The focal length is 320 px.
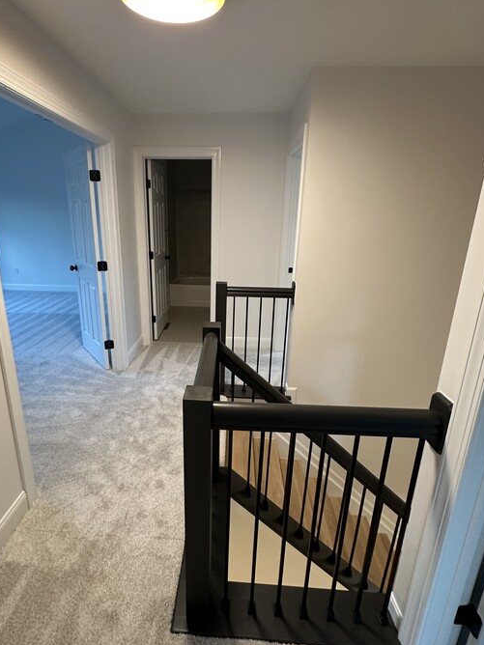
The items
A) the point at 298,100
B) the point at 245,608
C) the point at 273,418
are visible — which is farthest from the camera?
the point at 298,100

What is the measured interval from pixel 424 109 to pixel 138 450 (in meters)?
3.02

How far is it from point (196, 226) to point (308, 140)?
3646 mm

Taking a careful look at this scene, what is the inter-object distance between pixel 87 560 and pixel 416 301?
266 cm

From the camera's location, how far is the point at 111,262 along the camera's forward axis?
2.78 m

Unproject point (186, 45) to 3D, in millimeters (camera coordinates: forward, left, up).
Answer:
(1774, 333, 1636)

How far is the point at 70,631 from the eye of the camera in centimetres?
112

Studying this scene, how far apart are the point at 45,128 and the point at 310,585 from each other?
23.2ft

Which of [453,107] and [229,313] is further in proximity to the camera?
[229,313]

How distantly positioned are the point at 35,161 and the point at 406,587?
716cm

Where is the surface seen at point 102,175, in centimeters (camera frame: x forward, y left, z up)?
(256, 120, 126)

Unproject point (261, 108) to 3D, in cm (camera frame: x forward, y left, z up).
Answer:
(304, -17, 211)

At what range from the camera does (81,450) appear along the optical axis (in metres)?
2.03

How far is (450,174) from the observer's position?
2388 mm

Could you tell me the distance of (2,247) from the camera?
570 centimetres

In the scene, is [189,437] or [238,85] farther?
[238,85]

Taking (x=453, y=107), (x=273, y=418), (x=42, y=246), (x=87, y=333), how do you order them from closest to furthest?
1. (x=273, y=418)
2. (x=453, y=107)
3. (x=87, y=333)
4. (x=42, y=246)

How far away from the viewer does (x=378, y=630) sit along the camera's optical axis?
118 centimetres

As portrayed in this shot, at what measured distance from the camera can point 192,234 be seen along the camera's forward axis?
5.68m

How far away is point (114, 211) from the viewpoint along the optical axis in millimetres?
2680

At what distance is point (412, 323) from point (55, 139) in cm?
628

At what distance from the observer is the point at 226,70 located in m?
2.16

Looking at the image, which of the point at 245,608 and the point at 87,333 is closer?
the point at 245,608
